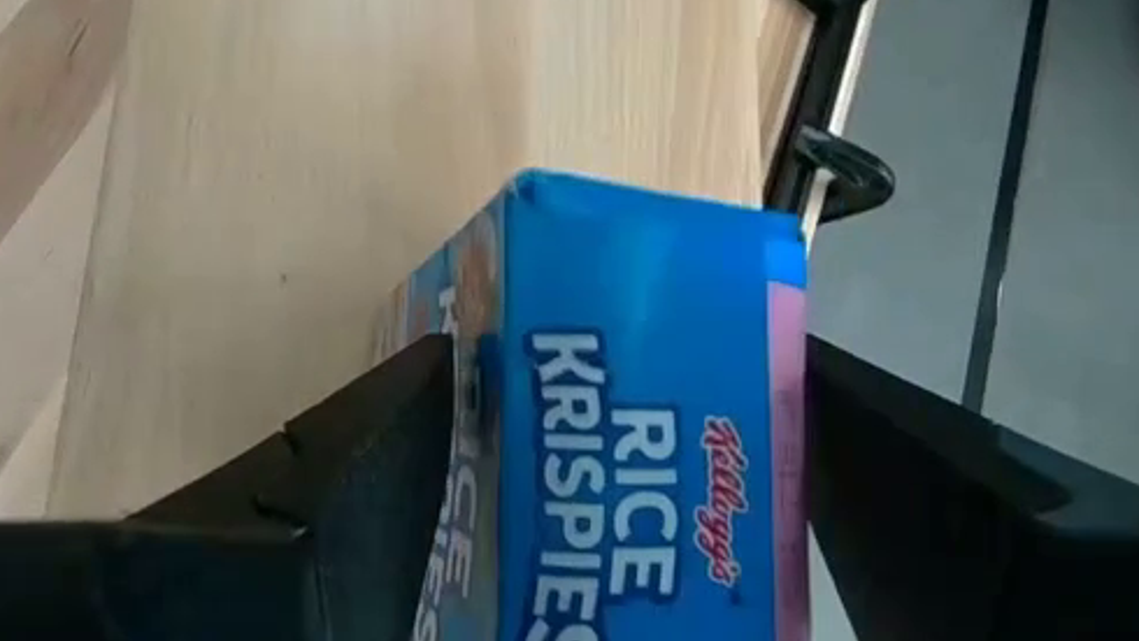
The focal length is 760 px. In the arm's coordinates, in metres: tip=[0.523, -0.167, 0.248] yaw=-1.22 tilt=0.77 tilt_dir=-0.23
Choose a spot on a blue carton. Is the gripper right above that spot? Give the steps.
Blue carton: at (654, 393)
Where the gripper would land: (624, 362)
Offset right in the picture ≈ -0.011 m, after correcting for the viewing angle (in raw pixels, the point is right of the landing spot)
Offset up in the picture ≈ -0.006 m
Picture right, in the arm's axes = (cos(yaw), sin(yaw)) = (cos(-1.22), sin(-1.22)) = (0.344, -0.939)
Picture up, in the arm's axes = (-sin(yaw), cos(yaw)) = (0.939, 0.344)
Move = offset right * picture right + offset up * picture up = -0.011 * (0.344, -0.939) + (-0.006) * (0.939, 0.344) = (-0.009, 0.008) m
New position = tip + move = (0.523, -0.167) + (-0.009, 0.008) = (0.514, -0.159) m
Length of the move = sqrt((-0.009)^2 + 0.008^2) = 0.012 m
Lined up (within 0.02 m)? 0.012 < 0.02, so yes
